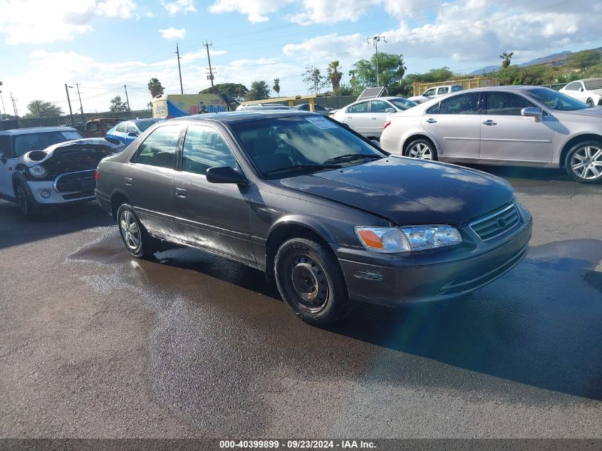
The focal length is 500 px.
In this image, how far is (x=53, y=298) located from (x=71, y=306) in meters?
0.37

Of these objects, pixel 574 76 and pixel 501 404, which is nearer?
pixel 501 404

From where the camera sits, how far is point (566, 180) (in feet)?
27.7

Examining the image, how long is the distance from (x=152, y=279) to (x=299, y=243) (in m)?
2.25

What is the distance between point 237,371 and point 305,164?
188 cm

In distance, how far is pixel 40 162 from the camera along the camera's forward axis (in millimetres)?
8797

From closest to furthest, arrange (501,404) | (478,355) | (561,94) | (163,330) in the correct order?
(501,404), (478,355), (163,330), (561,94)

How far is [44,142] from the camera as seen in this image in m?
9.86

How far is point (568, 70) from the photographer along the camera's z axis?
182 ft

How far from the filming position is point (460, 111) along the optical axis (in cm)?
908

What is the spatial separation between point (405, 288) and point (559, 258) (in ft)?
8.03

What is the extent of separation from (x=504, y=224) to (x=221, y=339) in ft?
7.47

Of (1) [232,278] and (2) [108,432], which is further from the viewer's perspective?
(1) [232,278]

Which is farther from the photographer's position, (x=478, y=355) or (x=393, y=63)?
(x=393, y=63)

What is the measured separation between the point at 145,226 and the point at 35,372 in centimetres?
230

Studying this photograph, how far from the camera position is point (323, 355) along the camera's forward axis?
136 inches

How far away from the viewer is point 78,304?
4.72m

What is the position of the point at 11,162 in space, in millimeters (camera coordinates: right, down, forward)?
(-5426, -1173, 9344)

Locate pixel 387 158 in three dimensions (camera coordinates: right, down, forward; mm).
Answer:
(829, -639, 4762)

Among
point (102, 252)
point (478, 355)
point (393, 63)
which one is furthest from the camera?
point (393, 63)

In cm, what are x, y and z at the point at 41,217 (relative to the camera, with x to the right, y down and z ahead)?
(-474, -14, 912)

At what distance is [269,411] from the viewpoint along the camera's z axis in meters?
2.88

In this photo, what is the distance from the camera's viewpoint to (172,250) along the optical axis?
20.4ft
